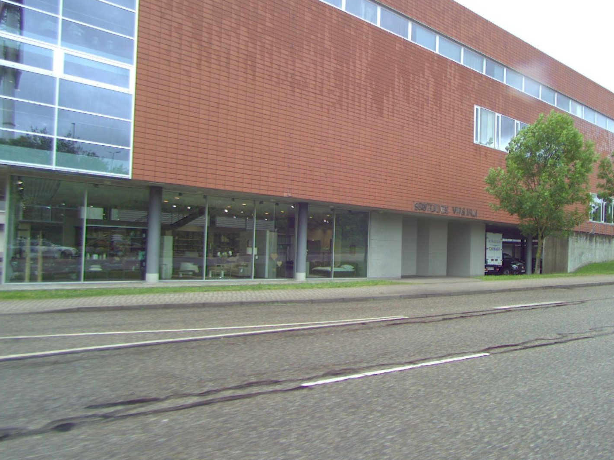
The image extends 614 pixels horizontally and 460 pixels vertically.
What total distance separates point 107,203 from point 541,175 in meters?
27.0

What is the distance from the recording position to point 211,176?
18731 mm

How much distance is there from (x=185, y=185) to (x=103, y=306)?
8.63 m

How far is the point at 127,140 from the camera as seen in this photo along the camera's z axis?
1701 cm

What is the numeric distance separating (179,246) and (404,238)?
16539 millimetres

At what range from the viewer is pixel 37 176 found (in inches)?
681

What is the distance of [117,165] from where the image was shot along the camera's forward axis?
17.5m

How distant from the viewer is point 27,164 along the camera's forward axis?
15.4 meters

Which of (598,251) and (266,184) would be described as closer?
(266,184)

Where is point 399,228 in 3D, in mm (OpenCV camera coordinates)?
(5909, -101, 26743)

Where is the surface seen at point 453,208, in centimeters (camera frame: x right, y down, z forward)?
(966, -134, 2742)

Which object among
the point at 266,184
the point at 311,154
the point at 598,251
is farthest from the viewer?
the point at 598,251

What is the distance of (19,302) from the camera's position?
11.7 metres

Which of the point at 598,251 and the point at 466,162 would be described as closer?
the point at 466,162

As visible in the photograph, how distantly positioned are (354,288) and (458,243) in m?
19.4

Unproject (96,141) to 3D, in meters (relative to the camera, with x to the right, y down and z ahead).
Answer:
(-7.77, -3.16, 16.46)

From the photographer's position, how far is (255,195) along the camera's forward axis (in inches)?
863

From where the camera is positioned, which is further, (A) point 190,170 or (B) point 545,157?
(B) point 545,157

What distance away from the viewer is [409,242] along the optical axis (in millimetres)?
28181

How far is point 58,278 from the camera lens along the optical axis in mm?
17605

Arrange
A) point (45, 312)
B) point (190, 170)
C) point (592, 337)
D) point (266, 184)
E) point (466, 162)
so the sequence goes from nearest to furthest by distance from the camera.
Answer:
point (592, 337) → point (45, 312) → point (190, 170) → point (266, 184) → point (466, 162)

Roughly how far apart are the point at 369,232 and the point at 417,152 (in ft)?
18.3

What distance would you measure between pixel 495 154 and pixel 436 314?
24.4m
